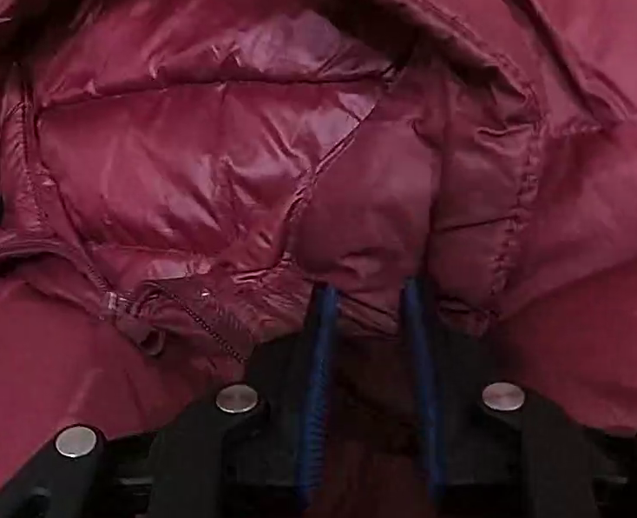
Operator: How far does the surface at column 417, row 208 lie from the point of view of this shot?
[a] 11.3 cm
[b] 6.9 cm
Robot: a
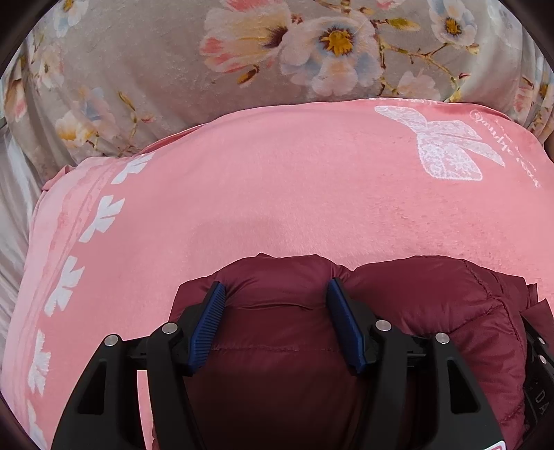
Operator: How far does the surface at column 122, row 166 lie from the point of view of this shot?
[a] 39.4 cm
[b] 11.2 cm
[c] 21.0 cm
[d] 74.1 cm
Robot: a
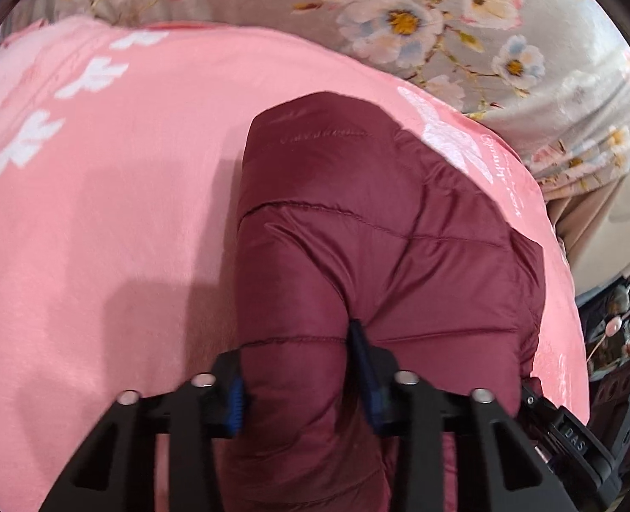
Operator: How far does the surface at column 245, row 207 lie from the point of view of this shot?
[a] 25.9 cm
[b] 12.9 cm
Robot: b
